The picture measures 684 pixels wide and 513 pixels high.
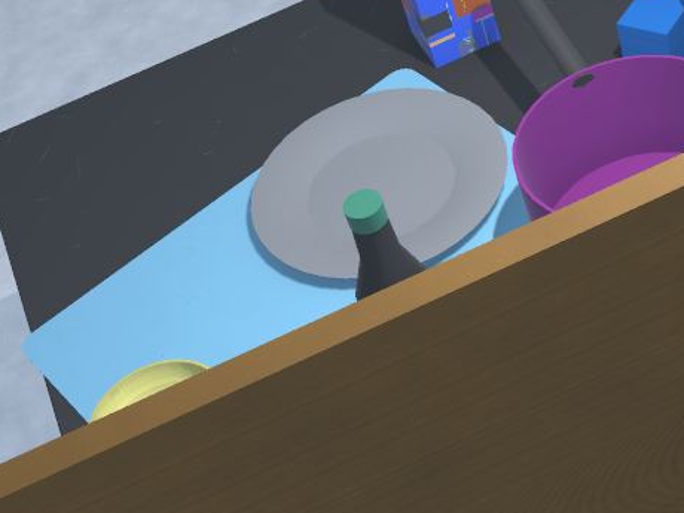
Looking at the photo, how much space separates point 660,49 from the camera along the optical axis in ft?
5.233

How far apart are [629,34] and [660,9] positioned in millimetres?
37

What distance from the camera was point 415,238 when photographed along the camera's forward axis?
1.545m

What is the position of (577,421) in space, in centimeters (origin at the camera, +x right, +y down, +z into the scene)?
(12.4, 8.7, 90.8)

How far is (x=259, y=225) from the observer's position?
5.260 feet

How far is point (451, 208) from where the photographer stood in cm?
156.0

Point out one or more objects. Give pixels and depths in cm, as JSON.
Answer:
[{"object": "cube", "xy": [657, 26], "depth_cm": 158.7}, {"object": "plate", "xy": [391, 153], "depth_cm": 163.7}]

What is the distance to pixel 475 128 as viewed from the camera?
1.618m

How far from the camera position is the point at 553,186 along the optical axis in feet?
4.997

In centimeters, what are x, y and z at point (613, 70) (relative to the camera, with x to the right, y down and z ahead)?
(23.3, -16.0, 148.1)

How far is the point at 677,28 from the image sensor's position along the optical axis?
62.63 inches

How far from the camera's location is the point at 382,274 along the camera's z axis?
1297 mm
